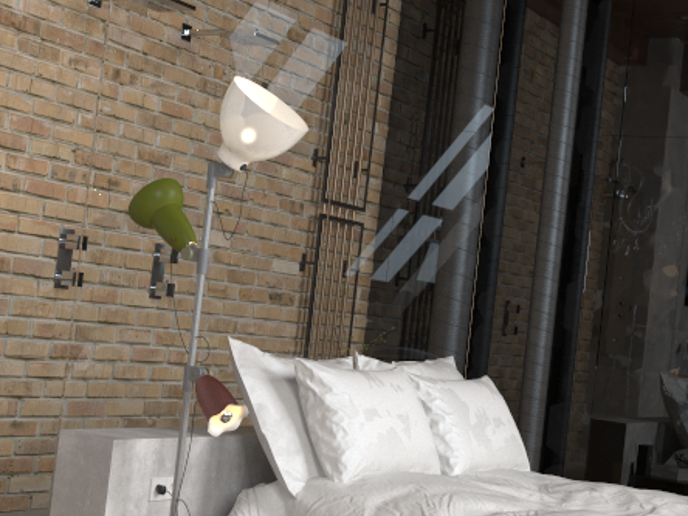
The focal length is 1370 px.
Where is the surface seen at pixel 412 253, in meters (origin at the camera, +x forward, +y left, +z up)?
(5.94, -0.29, 0.02)

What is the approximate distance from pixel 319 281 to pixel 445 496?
129cm

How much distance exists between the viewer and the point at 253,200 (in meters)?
4.84

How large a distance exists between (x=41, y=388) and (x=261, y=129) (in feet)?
7.00

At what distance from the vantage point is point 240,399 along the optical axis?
4871 millimetres

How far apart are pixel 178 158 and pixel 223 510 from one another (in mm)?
1155

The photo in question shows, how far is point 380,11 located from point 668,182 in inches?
86.3

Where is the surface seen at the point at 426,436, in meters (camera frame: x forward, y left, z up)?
(4.76, -0.28, -0.61)

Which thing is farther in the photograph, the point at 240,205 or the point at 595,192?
the point at 595,192

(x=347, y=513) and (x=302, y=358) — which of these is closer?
(x=347, y=513)

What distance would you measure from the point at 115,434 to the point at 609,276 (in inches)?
145

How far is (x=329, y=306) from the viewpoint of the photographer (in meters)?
5.36

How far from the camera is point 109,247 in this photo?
4.18m

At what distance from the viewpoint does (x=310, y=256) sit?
5.21 meters

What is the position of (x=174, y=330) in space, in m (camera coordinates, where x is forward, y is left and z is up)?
(4.50, 0.56, -0.24)

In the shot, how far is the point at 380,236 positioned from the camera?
5.67 m

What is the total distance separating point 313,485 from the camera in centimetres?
427

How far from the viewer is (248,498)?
4303mm

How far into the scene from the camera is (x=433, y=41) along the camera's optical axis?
595cm

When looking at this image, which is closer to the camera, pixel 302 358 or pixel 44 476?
pixel 302 358

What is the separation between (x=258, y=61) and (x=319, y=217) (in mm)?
728

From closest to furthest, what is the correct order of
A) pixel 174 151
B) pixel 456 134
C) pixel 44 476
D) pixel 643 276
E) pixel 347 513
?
1. pixel 347 513
2. pixel 174 151
3. pixel 44 476
4. pixel 456 134
5. pixel 643 276

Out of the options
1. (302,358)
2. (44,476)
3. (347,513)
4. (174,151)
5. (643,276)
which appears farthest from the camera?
(643,276)
